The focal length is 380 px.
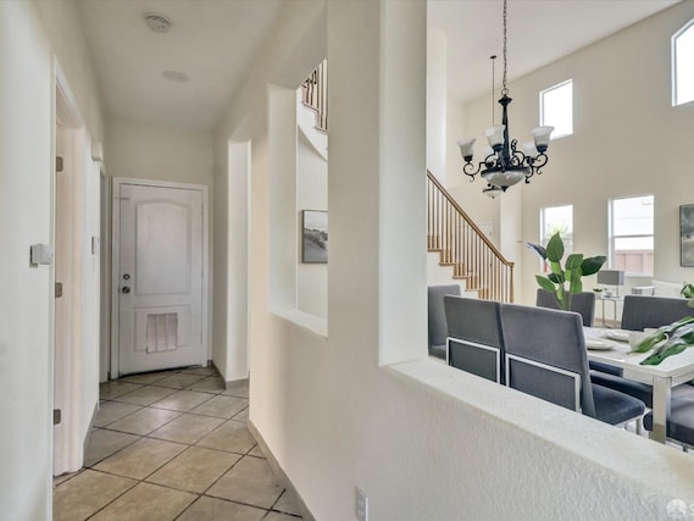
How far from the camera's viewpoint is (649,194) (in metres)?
5.98

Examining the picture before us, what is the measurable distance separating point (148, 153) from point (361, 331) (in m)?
3.79

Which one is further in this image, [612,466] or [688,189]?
[688,189]

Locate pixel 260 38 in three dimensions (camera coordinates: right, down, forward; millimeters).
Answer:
(-551, -1419, 2473)

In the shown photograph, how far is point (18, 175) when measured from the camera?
1273mm

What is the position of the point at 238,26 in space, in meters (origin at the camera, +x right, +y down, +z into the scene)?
(-0.66, -1.42, 2.35)

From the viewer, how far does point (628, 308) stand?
9.31 ft

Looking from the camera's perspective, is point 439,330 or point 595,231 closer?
point 439,330

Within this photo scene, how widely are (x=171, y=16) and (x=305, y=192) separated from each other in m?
2.17

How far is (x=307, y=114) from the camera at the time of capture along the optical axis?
4.08 meters

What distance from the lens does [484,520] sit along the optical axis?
0.86 meters

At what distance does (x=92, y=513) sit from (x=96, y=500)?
109 mm

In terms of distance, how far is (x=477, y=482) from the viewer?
889 mm

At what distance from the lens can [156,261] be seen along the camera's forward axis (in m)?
4.16

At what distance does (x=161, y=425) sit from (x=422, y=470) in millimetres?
2545

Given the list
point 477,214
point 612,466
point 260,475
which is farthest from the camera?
point 477,214

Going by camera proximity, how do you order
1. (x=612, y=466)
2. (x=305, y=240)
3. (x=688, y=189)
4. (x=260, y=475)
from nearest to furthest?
(x=612, y=466) < (x=260, y=475) < (x=305, y=240) < (x=688, y=189)

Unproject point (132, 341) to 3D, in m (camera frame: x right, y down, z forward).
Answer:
(-2.23, 0.84, 4.07)

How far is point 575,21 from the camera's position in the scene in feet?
18.6

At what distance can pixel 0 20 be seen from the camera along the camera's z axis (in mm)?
1094

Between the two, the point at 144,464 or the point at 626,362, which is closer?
the point at 626,362

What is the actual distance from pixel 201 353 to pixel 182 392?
82cm

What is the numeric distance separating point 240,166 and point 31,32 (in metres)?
2.43
